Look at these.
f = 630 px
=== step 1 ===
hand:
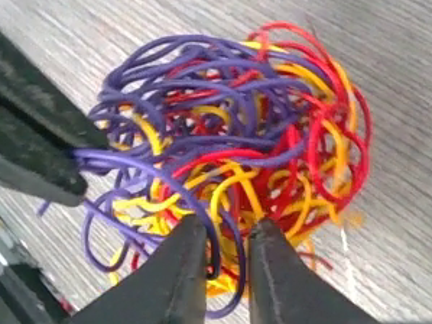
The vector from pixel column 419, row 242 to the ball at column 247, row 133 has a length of 9.6 cm.
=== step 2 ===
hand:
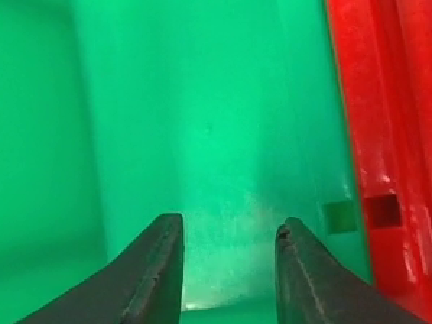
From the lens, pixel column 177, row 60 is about 23.3 cm away.
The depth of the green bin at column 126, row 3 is 24.0 cm.
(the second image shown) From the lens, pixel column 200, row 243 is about 23.0 cm away.
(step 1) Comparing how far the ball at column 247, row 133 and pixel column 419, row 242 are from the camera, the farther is pixel column 419, row 242.
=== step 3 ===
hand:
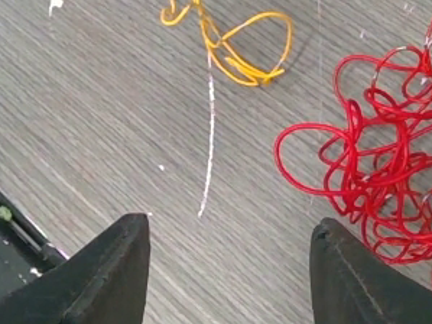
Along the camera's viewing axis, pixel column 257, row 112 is 29.3 cm out.
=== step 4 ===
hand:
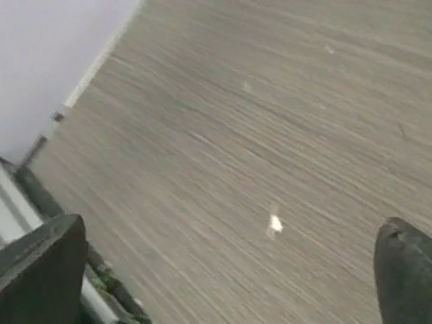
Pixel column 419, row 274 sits 11.3 cm from the camera.
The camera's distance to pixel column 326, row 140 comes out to 38.7 cm.
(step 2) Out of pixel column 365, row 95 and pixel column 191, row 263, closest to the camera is pixel column 365, row 95.
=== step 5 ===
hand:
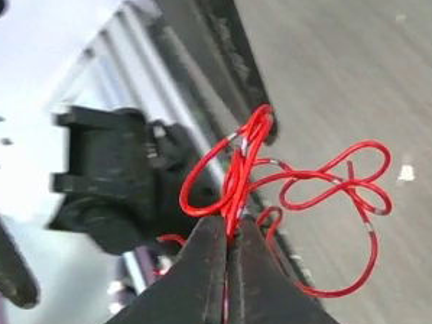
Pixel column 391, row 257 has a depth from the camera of 40.0 cm.
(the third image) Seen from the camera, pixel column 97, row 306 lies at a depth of 9.6 cm.
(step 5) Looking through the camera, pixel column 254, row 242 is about 12.3 cm away.
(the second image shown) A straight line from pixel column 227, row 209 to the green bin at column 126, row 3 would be 8.8 cm long.
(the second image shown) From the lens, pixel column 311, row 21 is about 14.3 cm away.
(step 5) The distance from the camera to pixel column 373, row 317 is 39.7 cm.
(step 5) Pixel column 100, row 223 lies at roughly 41.7 cm from the camera.
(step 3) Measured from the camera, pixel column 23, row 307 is 9.1 cm away.
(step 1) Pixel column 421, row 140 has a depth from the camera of 21.9 cm.
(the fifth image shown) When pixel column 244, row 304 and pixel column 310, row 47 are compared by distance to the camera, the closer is pixel column 244, row 304.
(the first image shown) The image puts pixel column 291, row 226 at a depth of 16.0 cm.
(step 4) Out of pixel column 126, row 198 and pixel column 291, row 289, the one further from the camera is pixel column 126, row 198.
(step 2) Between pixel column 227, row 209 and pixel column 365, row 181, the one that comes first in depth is pixel column 365, row 181.
